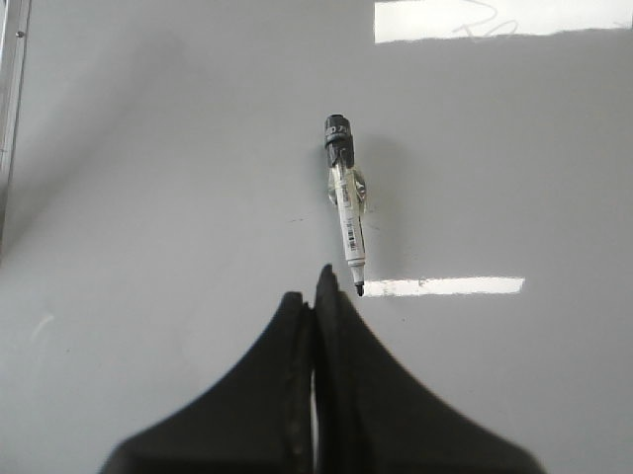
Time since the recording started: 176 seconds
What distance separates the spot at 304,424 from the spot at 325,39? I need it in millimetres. Close to 384 millimeters.
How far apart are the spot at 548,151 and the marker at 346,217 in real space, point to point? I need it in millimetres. Somewhere around 170 millimeters.
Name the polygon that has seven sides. A heptagon
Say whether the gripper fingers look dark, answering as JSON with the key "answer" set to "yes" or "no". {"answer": "yes"}
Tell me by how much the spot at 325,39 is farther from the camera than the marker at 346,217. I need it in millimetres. 63 millimeters farther.
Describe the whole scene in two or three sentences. A marker with a white barrel and a dark cap end points tip-down in front of a glossy grey-white surface, with a shiny patch behind its barrel. Bright white strips appear on the surface, and a pale metallic edge runs down the left side. Blurry dark gripper fingers rise from the bottom of the view.
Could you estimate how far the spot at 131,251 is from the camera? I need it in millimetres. Looks like 373 millimeters.
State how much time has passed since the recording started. 176 seconds have passed since the recording started.
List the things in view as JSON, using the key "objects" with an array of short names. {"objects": ["marker", "glossy grey-white surface", "bright white strips", "pale metallic edge", "dark gripper fingers"]}
